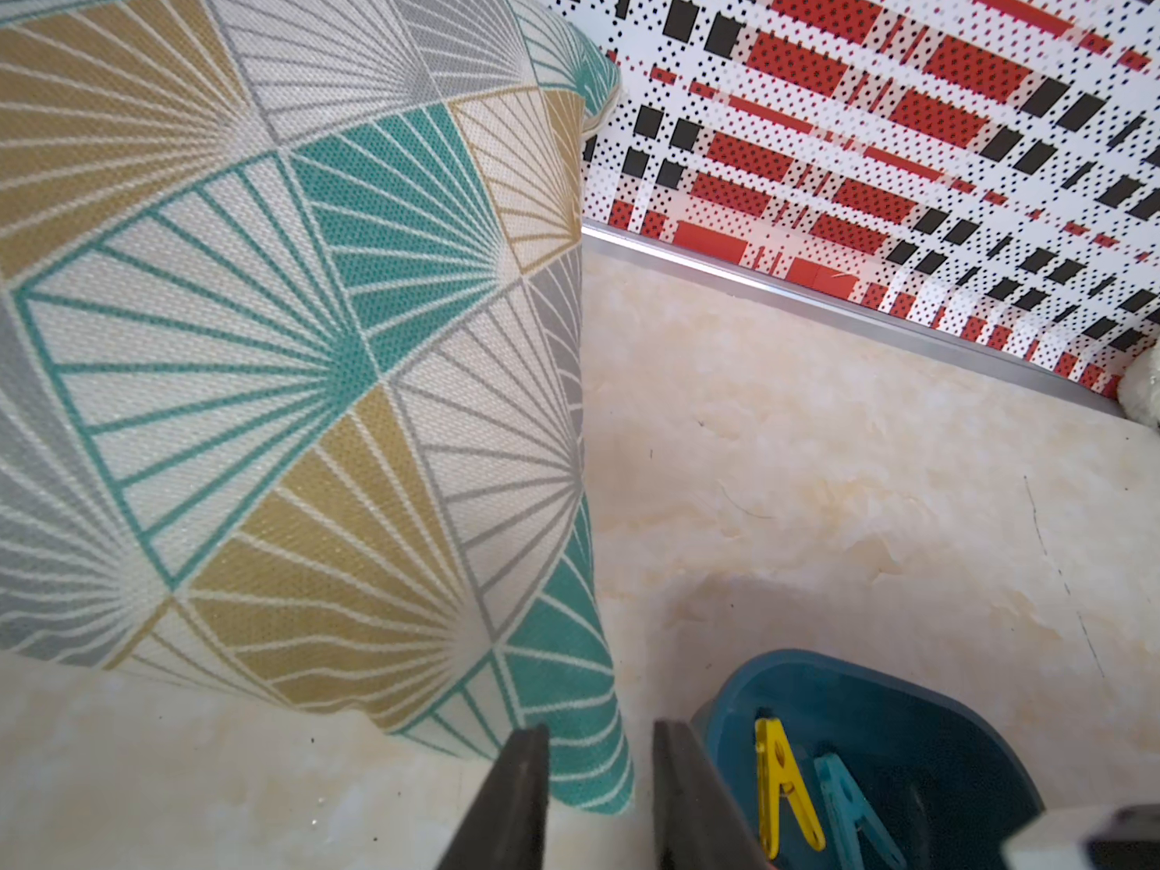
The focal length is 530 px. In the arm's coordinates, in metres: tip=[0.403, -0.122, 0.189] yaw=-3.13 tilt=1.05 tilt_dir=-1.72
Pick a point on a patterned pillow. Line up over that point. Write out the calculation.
Patterned pillow: at (212, 451)
Spot straight below the gripper: (494, 784)
Gap right in the image ≈ -0.091 m
Gap up in the image ≈ 0.062 m
Image right, in the arm's axes = (cos(yaw), sin(yaw)) = (cos(-3.13), sin(-3.13)) = (-1.000, -0.012)
Image up, in the arm's axes = (-sin(yaw), cos(yaw)) = (0.012, -1.000)
Move = gap right × image right + gap up × image up = -0.091 × (-1.000, -0.012) + 0.062 × (0.012, -1.000) = (0.092, -0.061) m
New position = tip + move = (0.403, -0.122) + (0.092, -0.061) = (0.495, -0.183) m
Length of the move = √(0.092² + (-0.061)²) = 0.110 m
Lined up before the move (within 0.02 m)? 0.110 ≥ 0.02, so no
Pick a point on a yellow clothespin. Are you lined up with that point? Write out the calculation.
Yellow clothespin: at (779, 779)
Spot straight below the gripper: (494, 784)
Gap right in the image ≈ 0.145 m
Gap up in the image ≈ 0.002 m
Image right, in the arm's axes = (cos(yaw), sin(yaw)) = (cos(-3.13), sin(-3.13)) = (-1.000, -0.012)
Image up, in the arm's axes = (-sin(yaw), cos(yaw)) = (0.012, -1.000)
Move = gap right × image right + gap up × image up = 0.145 × (-1.000, -0.012) + 0.002 × (0.012, -1.000) = (-0.145, -0.004) m
New position = tip + move = (0.403, -0.122) + (-0.145, -0.004) = (0.258, -0.126) m
Length of the move = √((-0.145)² + (-0.004)²) = 0.145 m
Lined up (within 0.02 m)? 0.145 ≥ 0.02, so no
